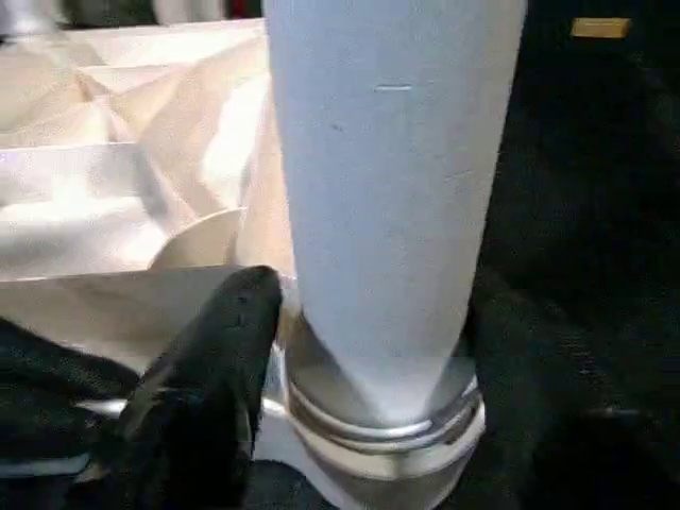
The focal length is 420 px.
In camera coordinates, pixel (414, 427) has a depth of 94 mm.
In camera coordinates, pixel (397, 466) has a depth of 96 mm.
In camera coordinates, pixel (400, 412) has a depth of 92 mm.
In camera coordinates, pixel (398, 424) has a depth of 93 mm.
